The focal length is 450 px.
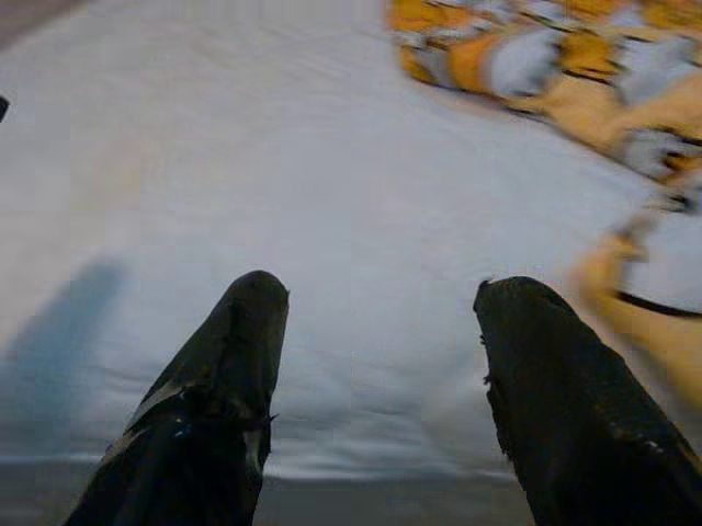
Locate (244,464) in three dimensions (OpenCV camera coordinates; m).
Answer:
(-0.017, 0.032, 0.068)

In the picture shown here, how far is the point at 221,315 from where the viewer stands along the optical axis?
80 mm

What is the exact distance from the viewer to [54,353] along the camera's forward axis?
32.1 cm

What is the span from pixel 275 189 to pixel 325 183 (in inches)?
1.88

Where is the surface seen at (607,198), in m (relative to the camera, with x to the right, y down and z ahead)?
(0.226, -0.053, 0.388)

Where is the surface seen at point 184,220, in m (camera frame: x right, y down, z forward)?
(-0.148, -0.034, 0.393)

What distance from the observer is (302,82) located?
1.986 feet

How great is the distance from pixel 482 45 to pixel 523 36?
0.048 meters

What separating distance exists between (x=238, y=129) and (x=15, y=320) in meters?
0.295

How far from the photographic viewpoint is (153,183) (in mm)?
437

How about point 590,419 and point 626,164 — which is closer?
point 590,419

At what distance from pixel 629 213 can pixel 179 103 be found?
1.726ft

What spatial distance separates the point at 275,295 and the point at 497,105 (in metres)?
0.508

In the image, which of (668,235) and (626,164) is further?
(626,164)

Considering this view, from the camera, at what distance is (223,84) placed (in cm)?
61.0

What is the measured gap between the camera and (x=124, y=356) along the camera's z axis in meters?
0.320

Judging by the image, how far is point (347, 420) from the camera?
0.324m

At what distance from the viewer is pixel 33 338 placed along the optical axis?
12.78 inches

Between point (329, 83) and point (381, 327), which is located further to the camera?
point (329, 83)

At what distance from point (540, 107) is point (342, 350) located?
13.75 inches

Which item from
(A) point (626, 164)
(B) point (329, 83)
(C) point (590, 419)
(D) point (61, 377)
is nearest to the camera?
(C) point (590, 419)

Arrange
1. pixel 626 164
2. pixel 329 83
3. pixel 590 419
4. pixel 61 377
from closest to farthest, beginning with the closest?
pixel 590 419, pixel 61 377, pixel 626 164, pixel 329 83

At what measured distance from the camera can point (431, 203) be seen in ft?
1.317
